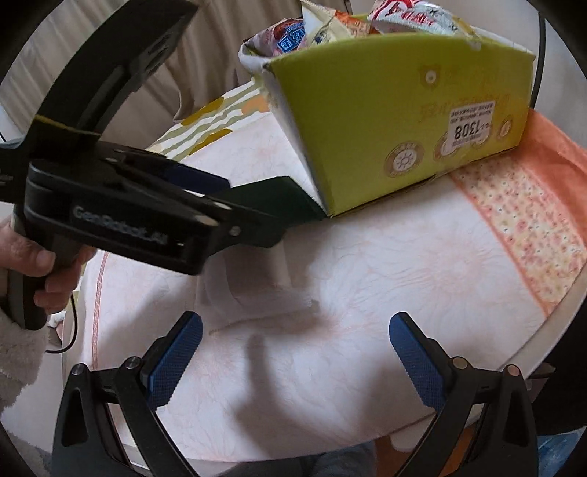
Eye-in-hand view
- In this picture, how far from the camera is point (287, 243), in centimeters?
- 15.2 centimeters.
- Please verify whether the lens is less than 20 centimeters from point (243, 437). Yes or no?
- Yes.
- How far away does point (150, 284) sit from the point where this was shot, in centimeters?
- 18.9 centimeters.
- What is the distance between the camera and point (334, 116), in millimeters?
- 82 millimeters.
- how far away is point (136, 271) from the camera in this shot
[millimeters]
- 206 millimeters.
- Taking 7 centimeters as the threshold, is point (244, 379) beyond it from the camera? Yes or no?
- Yes.
